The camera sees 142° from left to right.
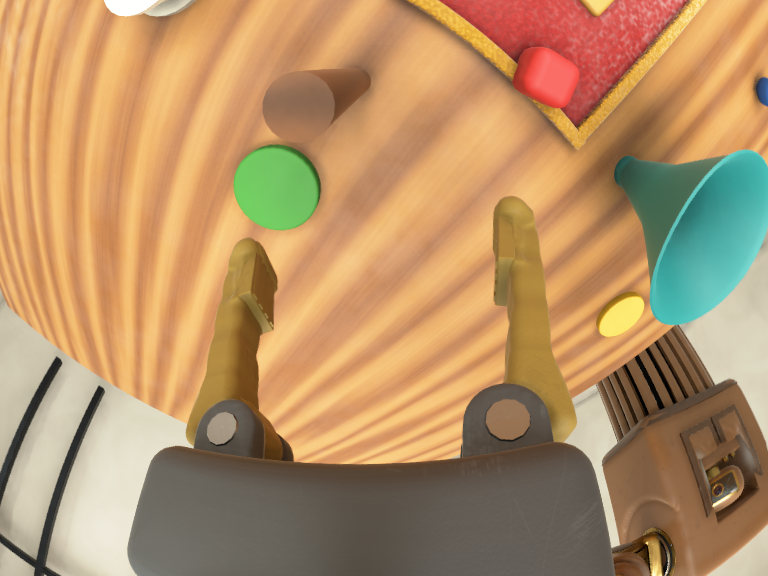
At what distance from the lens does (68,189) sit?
0.174 metres

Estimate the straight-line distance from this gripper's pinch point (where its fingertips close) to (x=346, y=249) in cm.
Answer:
9.1

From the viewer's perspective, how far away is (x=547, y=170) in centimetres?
17.5

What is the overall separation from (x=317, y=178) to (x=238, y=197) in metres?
0.057

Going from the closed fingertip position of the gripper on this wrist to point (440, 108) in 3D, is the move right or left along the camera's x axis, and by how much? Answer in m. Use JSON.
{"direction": "right", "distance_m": 0.036}

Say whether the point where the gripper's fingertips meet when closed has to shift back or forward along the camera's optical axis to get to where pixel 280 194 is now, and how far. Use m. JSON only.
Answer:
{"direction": "forward", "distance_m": 0.051}

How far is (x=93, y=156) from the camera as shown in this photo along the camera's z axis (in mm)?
159

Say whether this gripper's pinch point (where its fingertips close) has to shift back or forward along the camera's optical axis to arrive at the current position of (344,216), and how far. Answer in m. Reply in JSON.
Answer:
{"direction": "forward", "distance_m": 0.070}

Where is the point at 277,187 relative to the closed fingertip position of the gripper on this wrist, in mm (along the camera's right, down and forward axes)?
(-64, -43, 48)

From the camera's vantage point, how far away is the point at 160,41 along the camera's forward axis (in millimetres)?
115

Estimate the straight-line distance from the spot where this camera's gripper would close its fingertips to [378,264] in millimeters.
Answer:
96

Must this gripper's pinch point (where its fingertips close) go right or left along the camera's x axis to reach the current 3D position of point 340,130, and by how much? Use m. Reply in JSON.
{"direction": "left", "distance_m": 0.022}

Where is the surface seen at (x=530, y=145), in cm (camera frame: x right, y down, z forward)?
(9.2, -9.0, 16.5)

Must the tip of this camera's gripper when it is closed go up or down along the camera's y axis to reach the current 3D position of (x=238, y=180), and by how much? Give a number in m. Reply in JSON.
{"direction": "up", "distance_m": 0.049}

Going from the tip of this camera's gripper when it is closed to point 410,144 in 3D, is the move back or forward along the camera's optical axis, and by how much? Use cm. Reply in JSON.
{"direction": "forward", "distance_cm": 3.7}

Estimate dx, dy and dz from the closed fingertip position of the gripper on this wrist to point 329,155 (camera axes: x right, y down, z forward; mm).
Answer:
(-30, -61, 42)

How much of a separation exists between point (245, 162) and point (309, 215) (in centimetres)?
5.5

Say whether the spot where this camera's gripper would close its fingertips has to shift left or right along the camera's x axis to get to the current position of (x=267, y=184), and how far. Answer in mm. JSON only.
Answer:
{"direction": "left", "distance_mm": 71}

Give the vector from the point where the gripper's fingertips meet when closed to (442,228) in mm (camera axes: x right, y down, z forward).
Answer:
(44, -20, 74)

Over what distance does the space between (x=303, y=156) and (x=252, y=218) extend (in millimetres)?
57
